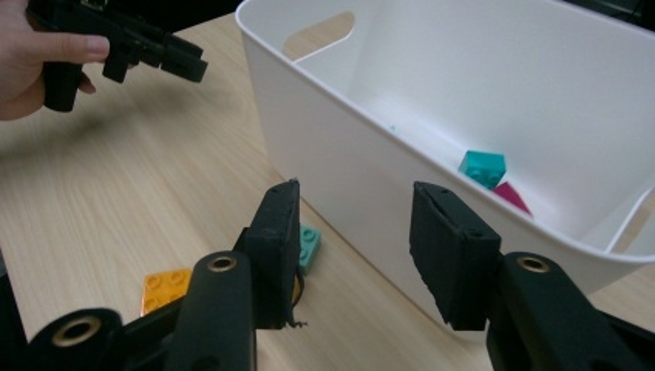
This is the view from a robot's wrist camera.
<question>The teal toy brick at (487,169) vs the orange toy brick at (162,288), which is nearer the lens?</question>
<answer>The orange toy brick is closer to the camera.</answer>
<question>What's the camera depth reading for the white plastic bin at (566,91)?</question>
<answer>About 0.247 metres.</answer>
